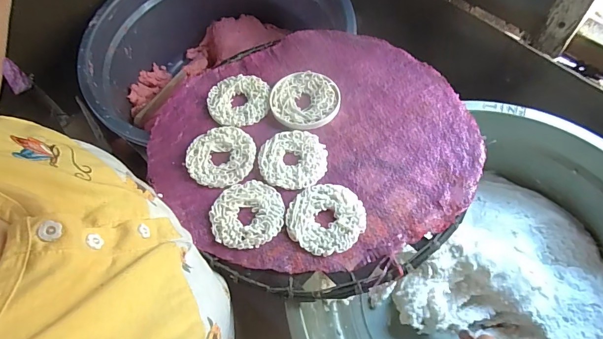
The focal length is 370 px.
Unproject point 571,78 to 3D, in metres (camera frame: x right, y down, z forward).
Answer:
(0.350, -0.118, 0.487)

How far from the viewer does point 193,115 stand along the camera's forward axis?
19.08 inches

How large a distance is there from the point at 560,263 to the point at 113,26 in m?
0.744

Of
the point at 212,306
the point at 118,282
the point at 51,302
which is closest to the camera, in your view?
the point at 51,302

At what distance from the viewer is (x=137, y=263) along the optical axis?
27.4 centimetres

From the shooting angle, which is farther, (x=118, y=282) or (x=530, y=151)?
(x=530, y=151)

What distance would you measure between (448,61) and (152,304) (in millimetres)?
550

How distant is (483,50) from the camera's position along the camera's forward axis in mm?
560

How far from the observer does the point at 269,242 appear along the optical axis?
390 millimetres

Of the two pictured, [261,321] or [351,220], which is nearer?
[351,220]

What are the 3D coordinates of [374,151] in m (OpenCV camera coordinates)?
(0.085, -0.022, 0.439)

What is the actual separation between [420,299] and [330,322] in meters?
0.122

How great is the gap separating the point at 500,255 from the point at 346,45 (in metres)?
0.344

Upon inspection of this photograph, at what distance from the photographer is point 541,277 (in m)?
0.463

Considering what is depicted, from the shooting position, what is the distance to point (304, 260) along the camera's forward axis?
38.1 centimetres

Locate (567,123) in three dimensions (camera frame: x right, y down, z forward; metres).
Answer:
(0.314, -0.054, 0.443)

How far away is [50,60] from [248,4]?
359 mm

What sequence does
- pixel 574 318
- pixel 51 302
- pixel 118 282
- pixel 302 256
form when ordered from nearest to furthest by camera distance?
1. pixel 51 302
2. pixel 118 282
3. pixel 302 256
4. pixel 574 318

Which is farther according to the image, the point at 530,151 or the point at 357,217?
the point at 530,151

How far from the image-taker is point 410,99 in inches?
18.26

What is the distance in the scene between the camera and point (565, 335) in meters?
0.439

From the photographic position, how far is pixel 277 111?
18.66 inches

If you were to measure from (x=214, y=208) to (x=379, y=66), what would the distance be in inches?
11.01
